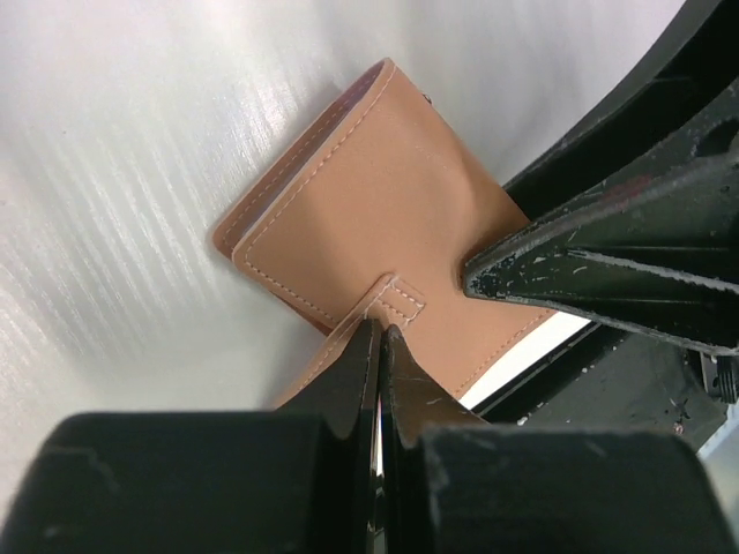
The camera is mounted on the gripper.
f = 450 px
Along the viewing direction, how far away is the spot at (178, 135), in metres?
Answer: 0.127 metres.
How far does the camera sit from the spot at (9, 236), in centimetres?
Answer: The depth is 11.3 centimetres.
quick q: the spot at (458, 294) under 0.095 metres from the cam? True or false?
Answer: false
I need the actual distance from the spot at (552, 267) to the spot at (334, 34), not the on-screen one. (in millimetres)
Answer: Somewhere around 100 millimetres.
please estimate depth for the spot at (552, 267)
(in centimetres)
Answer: Roughly 13.5 centimetres from the viewpoint.
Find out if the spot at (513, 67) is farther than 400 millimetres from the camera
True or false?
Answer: false
